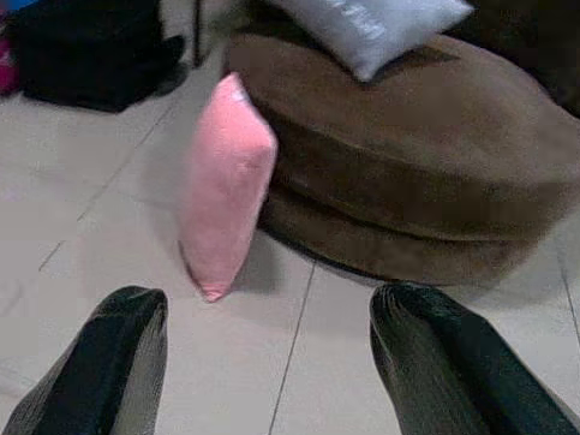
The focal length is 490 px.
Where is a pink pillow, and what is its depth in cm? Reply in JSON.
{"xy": [232, 156], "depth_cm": 80.7}
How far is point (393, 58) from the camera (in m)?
0.85
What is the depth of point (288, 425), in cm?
82.2
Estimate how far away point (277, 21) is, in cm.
103.0
